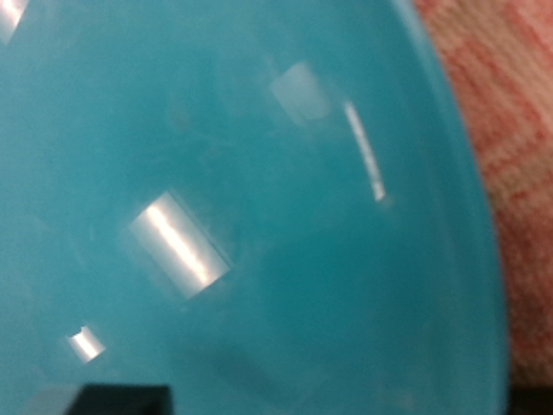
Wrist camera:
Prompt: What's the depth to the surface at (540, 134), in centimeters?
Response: roughly 6.6 centimeters

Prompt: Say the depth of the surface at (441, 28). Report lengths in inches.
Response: roughly 2.6 inches

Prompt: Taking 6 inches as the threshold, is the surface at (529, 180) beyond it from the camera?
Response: nope

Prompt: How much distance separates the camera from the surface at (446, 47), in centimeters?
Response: roughly 6.8 centimeters

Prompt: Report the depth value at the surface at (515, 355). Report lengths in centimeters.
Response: roughly 7.1 centimeters

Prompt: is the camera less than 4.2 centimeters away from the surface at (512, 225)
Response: nope

